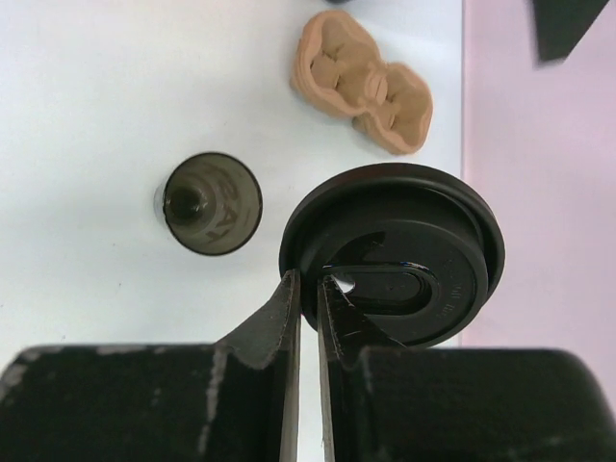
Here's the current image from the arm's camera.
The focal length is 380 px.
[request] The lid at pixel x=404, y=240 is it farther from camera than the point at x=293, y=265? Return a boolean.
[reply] False
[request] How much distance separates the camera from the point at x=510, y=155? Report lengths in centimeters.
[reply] About 62.7 cm.
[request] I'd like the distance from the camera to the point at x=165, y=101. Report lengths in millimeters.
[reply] About 375 mm.
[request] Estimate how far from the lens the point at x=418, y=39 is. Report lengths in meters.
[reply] About 0.582 m.
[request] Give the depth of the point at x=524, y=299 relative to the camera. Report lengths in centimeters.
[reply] About 63.2 cm.
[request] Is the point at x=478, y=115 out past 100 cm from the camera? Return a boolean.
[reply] False
